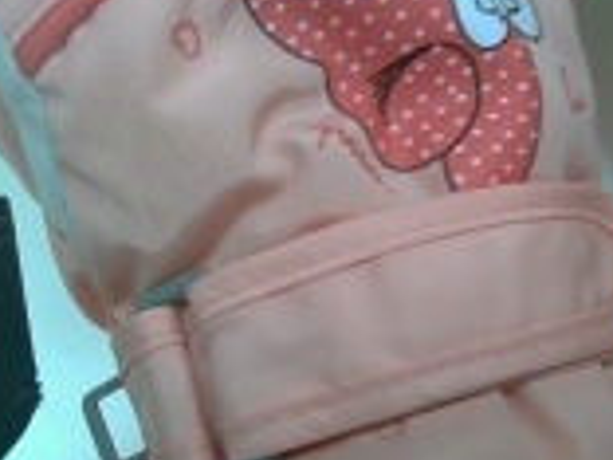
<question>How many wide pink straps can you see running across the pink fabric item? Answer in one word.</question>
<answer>One</answer>
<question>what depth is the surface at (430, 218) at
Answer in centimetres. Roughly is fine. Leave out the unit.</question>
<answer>10</answer>
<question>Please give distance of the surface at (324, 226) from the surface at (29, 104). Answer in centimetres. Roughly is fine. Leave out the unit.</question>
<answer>4</answer>
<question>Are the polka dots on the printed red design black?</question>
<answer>No, the polka dots on the red design are white.</answer>
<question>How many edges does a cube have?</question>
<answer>A cube has twelve edges.</answer>
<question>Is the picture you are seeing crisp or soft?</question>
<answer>It is soft and somewhat blurry, with little fine detail.</answer>
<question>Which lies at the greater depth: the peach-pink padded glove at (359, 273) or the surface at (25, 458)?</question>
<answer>surface at (25, 458)</answer>
